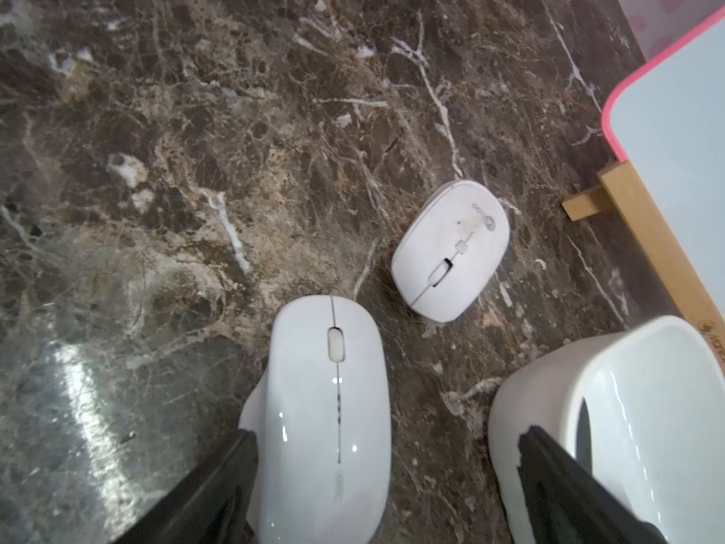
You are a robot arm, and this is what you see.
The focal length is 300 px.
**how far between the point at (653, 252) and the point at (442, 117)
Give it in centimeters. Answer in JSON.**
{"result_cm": 19.8}

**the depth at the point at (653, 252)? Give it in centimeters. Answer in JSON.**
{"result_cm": 22.9}

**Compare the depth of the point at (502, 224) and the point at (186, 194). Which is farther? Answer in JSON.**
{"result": "point at (502, 224)"}

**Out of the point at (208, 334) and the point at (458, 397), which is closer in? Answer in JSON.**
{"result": "point at (208, 334)"}

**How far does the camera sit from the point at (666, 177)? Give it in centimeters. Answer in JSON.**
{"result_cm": 22.3}

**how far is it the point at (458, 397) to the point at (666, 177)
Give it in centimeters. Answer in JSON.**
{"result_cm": 23.1}

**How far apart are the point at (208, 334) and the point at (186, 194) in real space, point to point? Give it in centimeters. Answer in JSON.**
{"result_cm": 6.6}

